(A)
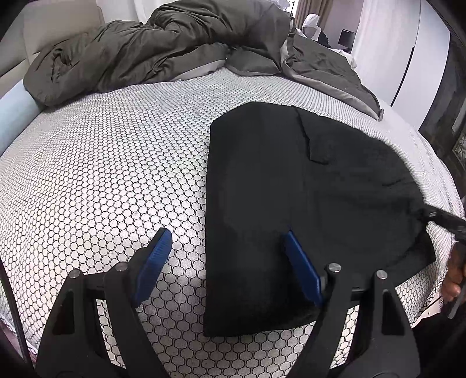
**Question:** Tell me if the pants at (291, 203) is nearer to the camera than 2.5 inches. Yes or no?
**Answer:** No

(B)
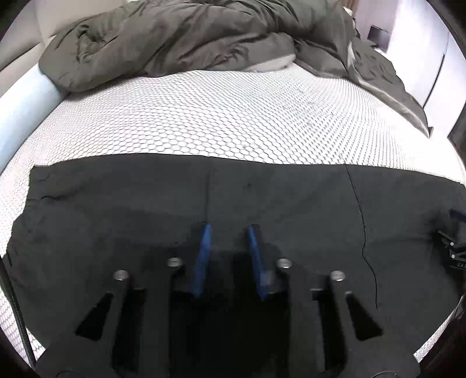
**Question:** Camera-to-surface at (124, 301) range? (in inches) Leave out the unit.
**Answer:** 2.0

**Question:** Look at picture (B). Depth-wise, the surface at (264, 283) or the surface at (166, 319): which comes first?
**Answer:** surface at (166, 319)

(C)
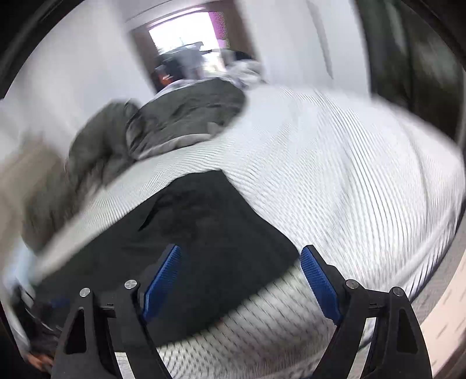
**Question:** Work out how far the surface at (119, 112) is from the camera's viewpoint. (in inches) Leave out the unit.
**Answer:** 24.0

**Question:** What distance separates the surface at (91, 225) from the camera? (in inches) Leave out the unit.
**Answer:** 16.1

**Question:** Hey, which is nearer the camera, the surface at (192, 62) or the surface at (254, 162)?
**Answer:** surface at (254, 162)

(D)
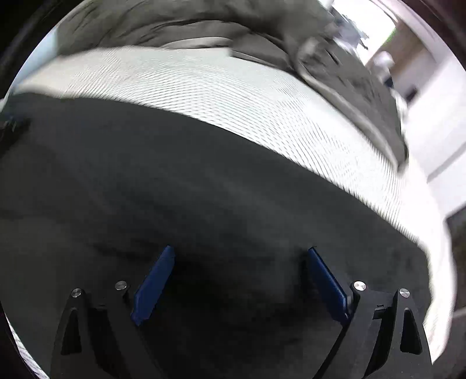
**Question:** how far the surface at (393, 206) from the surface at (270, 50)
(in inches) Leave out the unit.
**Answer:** 19.1

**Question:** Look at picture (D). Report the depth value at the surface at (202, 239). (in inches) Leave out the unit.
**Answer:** 4.6

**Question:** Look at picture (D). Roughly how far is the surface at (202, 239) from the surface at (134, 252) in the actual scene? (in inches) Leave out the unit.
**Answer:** 1.9

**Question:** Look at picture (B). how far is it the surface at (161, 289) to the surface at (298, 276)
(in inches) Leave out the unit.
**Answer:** 2.4

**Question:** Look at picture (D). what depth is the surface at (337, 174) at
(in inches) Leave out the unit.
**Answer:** 8.4

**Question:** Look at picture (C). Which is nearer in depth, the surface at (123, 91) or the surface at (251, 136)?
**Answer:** surface at (251, 136)

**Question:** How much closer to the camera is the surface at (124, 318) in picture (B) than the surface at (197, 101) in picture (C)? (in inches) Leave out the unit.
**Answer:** 28.7

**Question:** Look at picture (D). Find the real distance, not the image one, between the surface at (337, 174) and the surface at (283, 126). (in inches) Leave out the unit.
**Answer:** 3.9

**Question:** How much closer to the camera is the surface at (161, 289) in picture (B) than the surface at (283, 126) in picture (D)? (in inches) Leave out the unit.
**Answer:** 6.5

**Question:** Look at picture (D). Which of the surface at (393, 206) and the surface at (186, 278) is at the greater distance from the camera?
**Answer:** surface at (393, 206)

